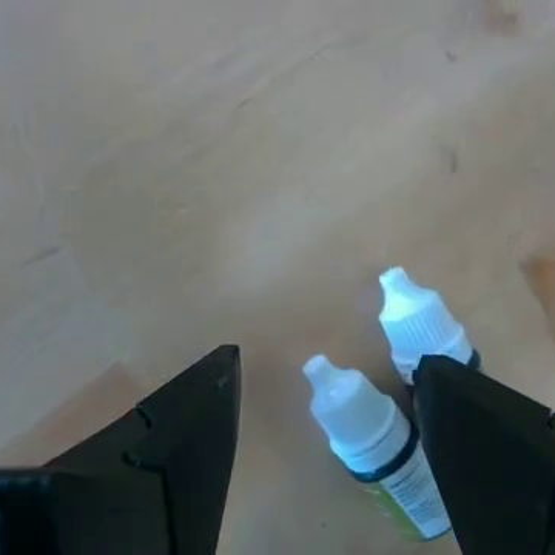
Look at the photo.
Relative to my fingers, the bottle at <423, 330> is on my right.
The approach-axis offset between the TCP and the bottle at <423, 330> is 0.010 m.
